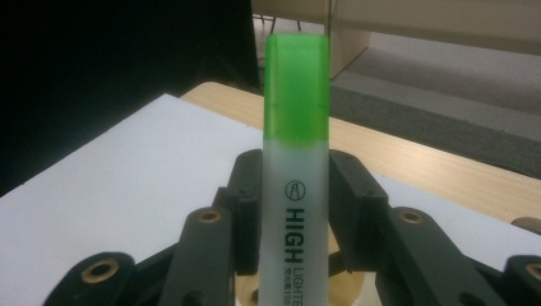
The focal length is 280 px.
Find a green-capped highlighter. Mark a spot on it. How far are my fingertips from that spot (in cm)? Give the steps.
Where the fingertips would meet: at (292, 169), depth ≈ 11.2 cm
Green-capped highlighter: at (294, 269), depth ≈ 7.9 cm
Forward = object depth − fingertip depth = 7.9 − 11.2 = -3.3 cm
Right of the fingertips ≈ -0.2 cm
Down from the fingertips ≈ 2.7 cm
Total distance = √(forward² + right² + down²) = √((-3.3)² + (-0.2)² + 2.7²) = 4.3 cm
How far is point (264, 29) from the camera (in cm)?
237.0
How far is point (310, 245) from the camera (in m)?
0.080
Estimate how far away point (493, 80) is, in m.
1.606
